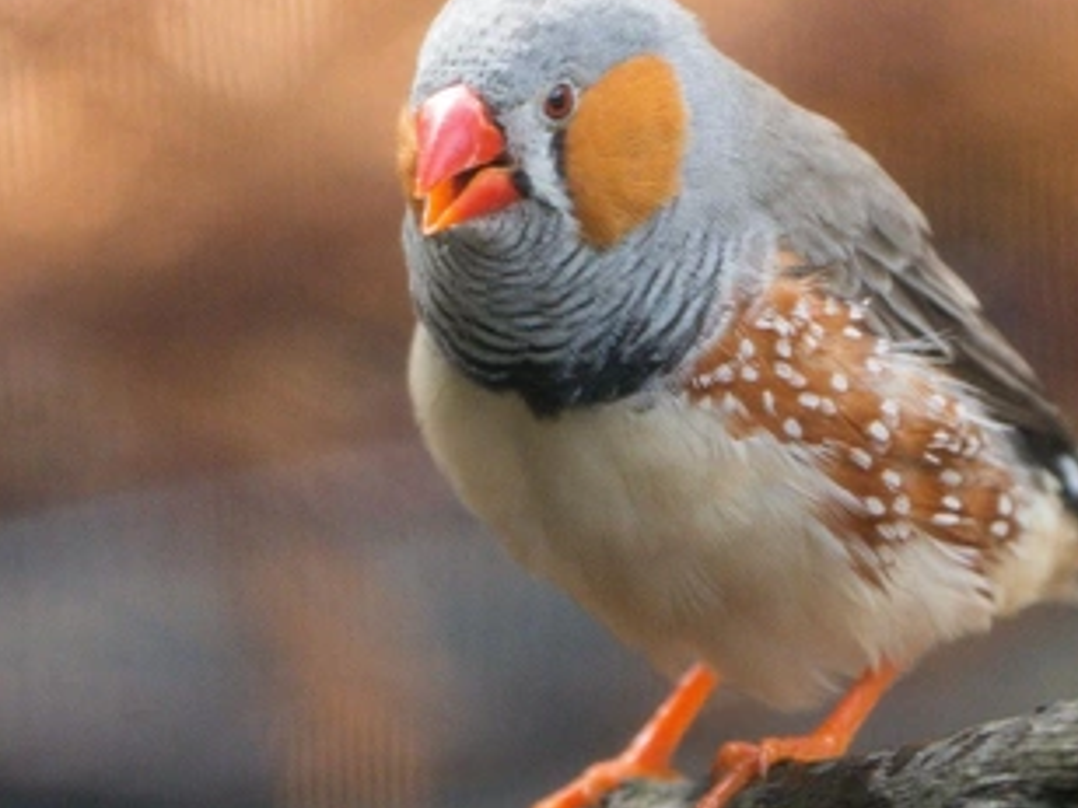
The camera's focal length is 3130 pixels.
### From where the camera is, is the surface at [166, 711] the more distant one compared to the surface at [785, 229]?
A) Yes B) No
A

### Q: distance between the surface at [166, 711] and the small bird @ [729, 379]?
A) 17.9 centimeters B) 11.5 centimeters C) 28.0 centimeters
B

### How much is the distance from the surface at [785, 229] to the surface at [579, 92]?
A) 5.1 centimeters B) 2.9 centimeters C) 1.6 centimeters D) 9.1 centimeters
B

### What's the depth to the small bird?
A) 12.5 centimeters B) 24.1 centimeters
B

### Looking at this photo, what's the depth of the surface at [565, 169]?
A) 22.9 centimeters B) 15.0 centimeters
A

